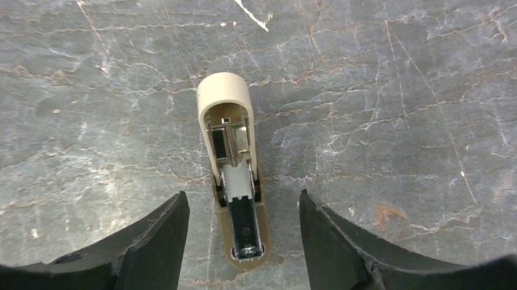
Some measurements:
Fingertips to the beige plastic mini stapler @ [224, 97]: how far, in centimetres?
5.1 centimetres in a straight line.
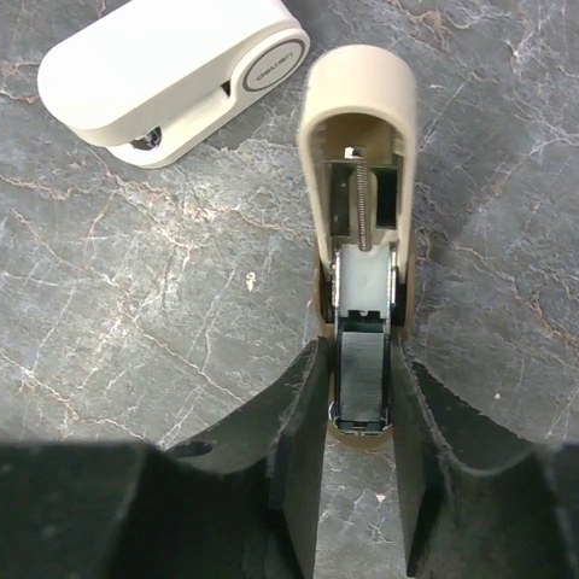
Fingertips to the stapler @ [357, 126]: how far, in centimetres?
6.8 centimetres in a straight line.
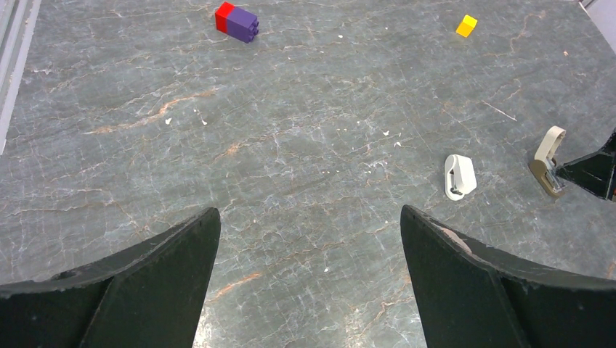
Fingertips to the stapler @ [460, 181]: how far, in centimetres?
34.9 centimetres in a straight line.
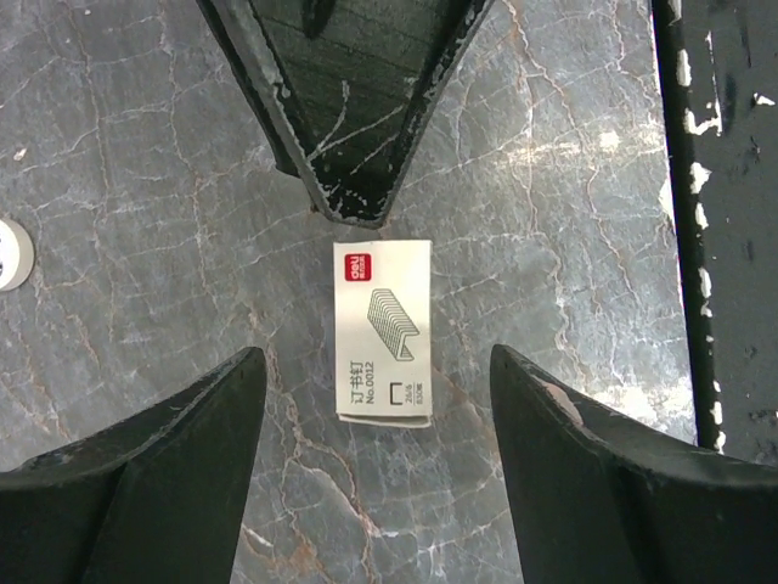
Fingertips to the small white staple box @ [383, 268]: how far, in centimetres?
2.8 centimetres in a straight line.
